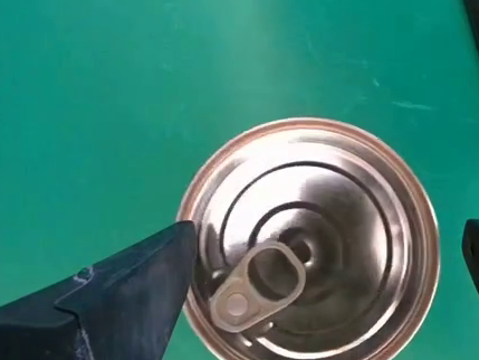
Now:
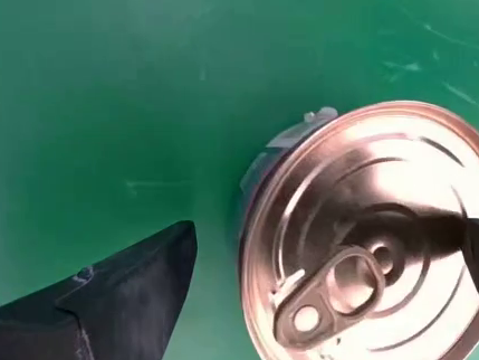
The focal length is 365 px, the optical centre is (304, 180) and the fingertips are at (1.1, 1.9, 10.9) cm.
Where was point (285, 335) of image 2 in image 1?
[220, 320]
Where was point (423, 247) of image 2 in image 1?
[338, 240]
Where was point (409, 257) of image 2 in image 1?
[333, 249]
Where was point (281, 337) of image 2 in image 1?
[217, 321]
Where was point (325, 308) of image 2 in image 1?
[251, 295]
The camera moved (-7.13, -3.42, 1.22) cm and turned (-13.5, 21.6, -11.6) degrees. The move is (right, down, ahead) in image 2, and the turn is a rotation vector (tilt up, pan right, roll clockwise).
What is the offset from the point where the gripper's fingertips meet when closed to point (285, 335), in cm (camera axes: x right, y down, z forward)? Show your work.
Match in image 1: (220, 320)
Lens distortion: small
Without the rotation = (220, 320) rotated by (13.5, -21.6, 11.6) degrees = (41, 208)
Disparity in x = 41 - 285 = -244 px
Pixels from centre = 41 - 304 = -263 px
Depth = (focal length * move right - pixels from centre * move ahead) / disparity = (365 * (-7.13) - (-263) * 1.22) / (-244) = (-2602.45 - (-320.86)) / (-244) = -2281.59 / (-244) = 9.4 cm
Right of the camera = (x - centre x) * depth / focal length = (285 - 304) * 9.4 / 365 = -0.5 cm
Down from the camera = (y - centre y) * depth / focal length = (335 - 180) * 9.4 / 365 = 4.0 cm
From the fingertips = (right, down, depth) - fingertips = (-0.5, 4.0, 9.4) - (1.1, 1.9, 10.9) = (-1.6, 2.1, -1.5) cm
Would the fingertips close on that exact spot? maybe
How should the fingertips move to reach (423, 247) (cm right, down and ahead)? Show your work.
Match in image 1: (338, 240)
Lens distortion: small
Without the rotation = (338, 240) rotated by (13.5, -21.6, 11.6) degrees = (194, 145)
Disparity in x = 194 - 423 = -229 px
Pixels from centre = 194 - 304 = -110 px
Depth = (focal length * move right - pixels from centre * move ahead) / disparity = (365 * (-7.13) - (-110) * 1.22) / (-229) = (-2602.45 - (-134.2)) / (-229) = -2468.25 / (-229) = 10.8 cm
Right of the camera = (x - centre x) * depth / focal length = (423 - 304) * 10.8 / 365 = 3.5 cm
Down from the camera = (y - centre y) * depth / focal length = (247 - 180) * 10.8 / 365 = 2.0 cm
From the fingertips = (right, down, depth) - fingertips = (3.5, 2.0, 10.8) - (1.1, 1.9, 10.9) = (2.4, 0.1, -0.1) cm
Would the fingertips close on that exact spot? maybe
